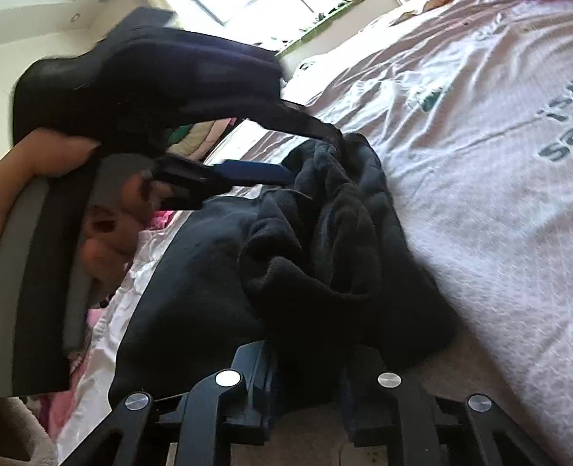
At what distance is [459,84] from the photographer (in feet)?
0.70

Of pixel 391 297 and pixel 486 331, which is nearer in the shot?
pixel 486 331

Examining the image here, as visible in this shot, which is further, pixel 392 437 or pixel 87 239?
pixel 87 239

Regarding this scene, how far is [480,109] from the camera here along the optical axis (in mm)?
173

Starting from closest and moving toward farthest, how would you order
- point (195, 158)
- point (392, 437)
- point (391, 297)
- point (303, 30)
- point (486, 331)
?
point (392, 437)
point (486, 331)
point (391, 297)
point (195, 158)
point (303, 30)

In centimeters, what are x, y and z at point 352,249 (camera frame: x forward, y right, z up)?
(10.1, 2.2, -0.6)

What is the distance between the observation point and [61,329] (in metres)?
0.08

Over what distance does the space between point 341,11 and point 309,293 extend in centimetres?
297.4

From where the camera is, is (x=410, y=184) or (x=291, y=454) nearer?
(x=291, y=454)

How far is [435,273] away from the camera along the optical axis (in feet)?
0.36

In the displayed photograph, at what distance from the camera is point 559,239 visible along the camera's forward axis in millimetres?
70

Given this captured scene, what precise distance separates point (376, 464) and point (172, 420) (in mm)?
69

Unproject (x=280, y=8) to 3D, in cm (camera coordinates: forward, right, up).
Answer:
(264.3, -12.0, 248.3)

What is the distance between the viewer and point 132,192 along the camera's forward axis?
0.12 m

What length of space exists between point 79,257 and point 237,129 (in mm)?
1762

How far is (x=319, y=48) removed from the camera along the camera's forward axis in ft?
7.88

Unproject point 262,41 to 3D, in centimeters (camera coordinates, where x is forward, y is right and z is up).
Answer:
(266.8, -29.1, 199.6)

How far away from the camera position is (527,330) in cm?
6.4

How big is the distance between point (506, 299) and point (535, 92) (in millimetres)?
165

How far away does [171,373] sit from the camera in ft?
0.43

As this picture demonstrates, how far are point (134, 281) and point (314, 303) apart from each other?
752 mm

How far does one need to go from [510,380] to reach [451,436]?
2.7 centimetres

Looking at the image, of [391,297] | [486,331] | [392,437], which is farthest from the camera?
[391,297]
